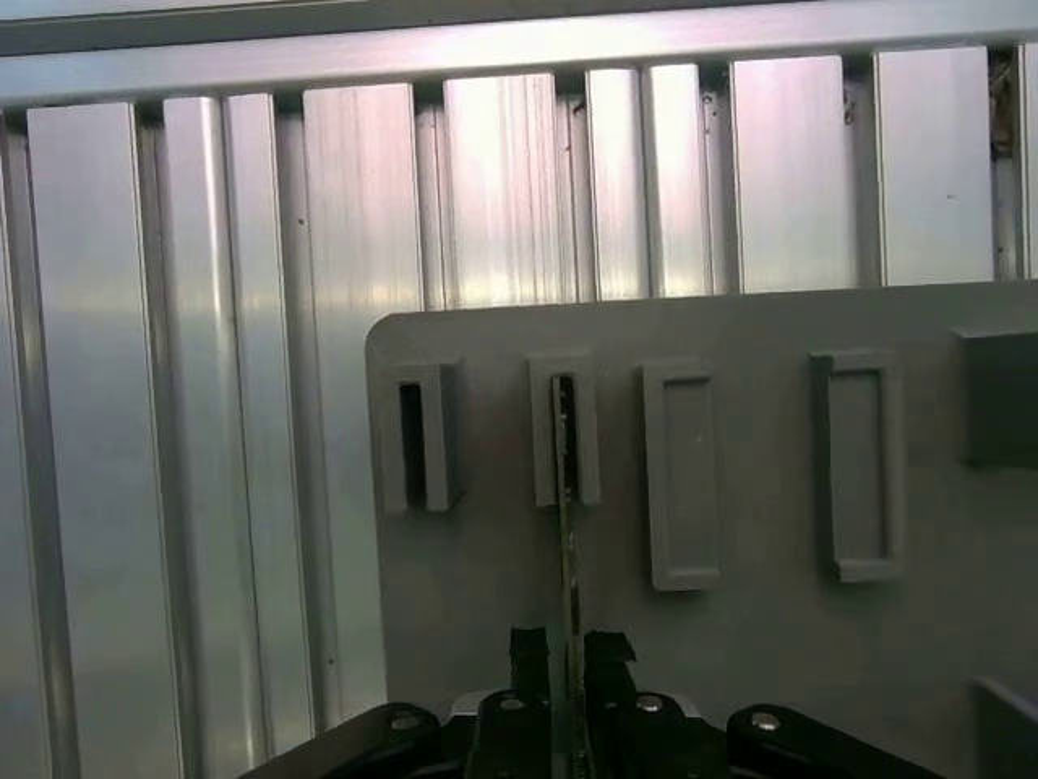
### How long is the grey rectangular plastic holder block seen at x=860, y=414 please (centimetres)? Digits only.
5.9

### How distant is the grey rectangular plastic holder block seen at x=860, y=414 from the grey holder plate seen at x=798, y=544 (centimetres)? Digits only.
3.9

